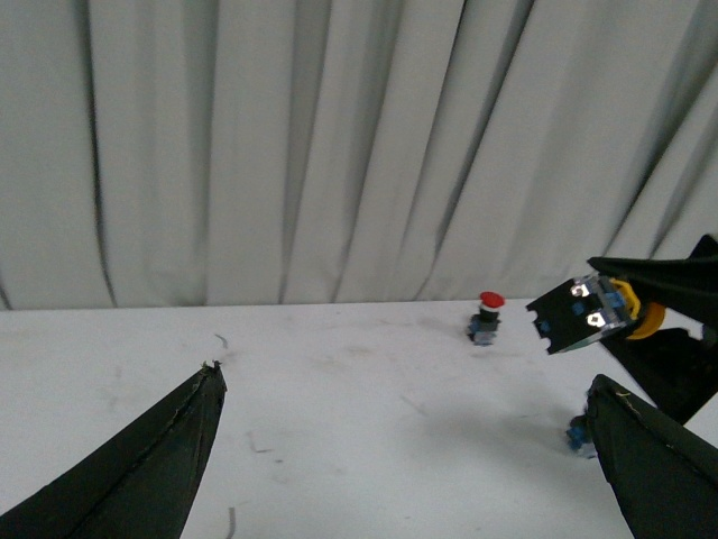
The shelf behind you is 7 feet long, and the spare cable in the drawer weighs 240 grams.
Prompt: The held button at (589, 313) is how far from the camera?
Response: 23.5 cm

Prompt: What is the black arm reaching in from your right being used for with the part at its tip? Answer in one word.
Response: Holding

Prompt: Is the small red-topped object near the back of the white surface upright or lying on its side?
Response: Upright

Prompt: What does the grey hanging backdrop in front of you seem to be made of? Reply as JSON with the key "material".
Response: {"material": "fabric"}

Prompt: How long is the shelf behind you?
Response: The shelf behind you is 7 feet long.

